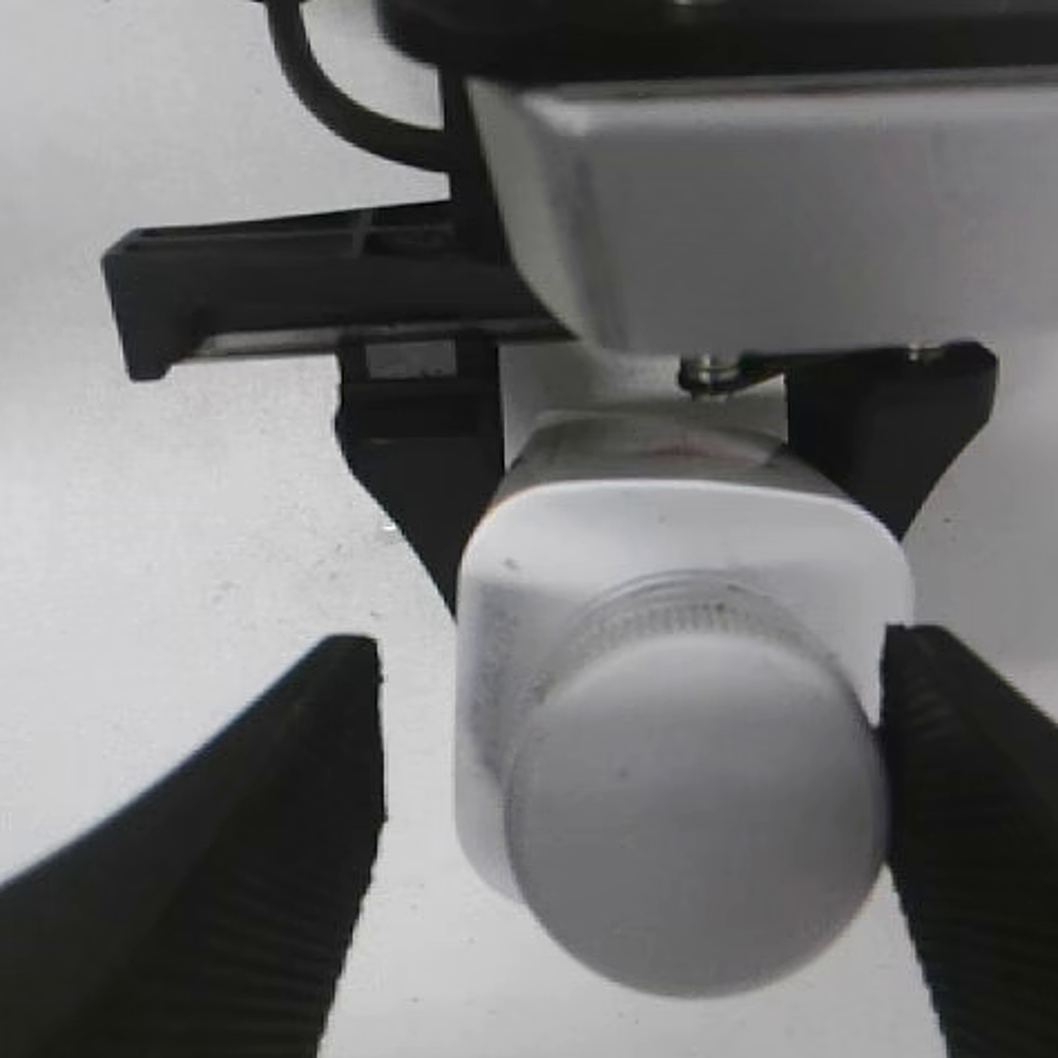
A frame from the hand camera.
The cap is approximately 3.7 cm in width.
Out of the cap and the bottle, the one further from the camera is the bottle.
